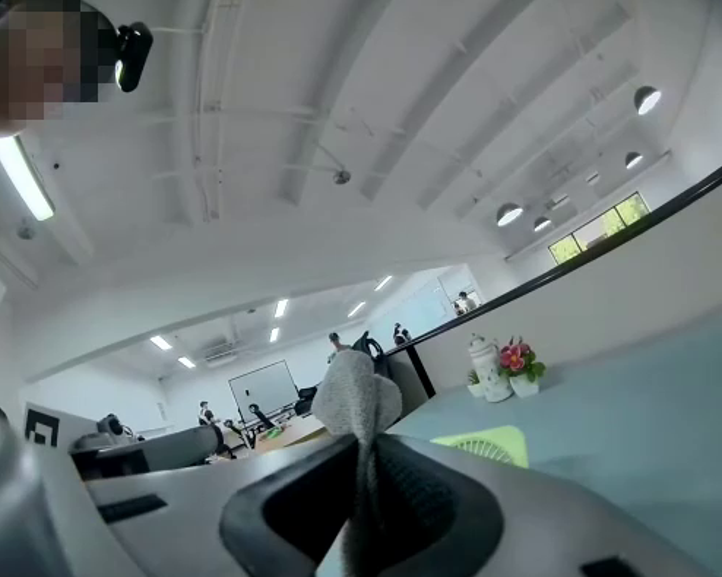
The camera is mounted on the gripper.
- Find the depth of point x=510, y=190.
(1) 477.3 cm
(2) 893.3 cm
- 1
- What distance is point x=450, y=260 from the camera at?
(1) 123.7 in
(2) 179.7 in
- 2
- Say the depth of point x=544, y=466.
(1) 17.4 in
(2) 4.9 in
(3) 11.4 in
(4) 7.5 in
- 4
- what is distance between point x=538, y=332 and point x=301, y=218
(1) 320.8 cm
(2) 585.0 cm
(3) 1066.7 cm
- 1
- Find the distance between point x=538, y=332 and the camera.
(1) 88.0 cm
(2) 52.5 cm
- 2
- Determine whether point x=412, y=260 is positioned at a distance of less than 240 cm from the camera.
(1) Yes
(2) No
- 2
